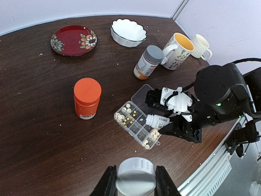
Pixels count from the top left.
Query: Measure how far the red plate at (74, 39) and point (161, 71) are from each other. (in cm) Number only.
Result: 32.5
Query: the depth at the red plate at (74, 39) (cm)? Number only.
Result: 39.9
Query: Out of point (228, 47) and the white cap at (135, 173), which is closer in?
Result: white cap at (135, 173)
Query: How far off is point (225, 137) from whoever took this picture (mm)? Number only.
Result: 474
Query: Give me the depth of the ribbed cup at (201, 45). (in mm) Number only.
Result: 556
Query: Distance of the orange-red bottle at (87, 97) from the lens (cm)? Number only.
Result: 23.4
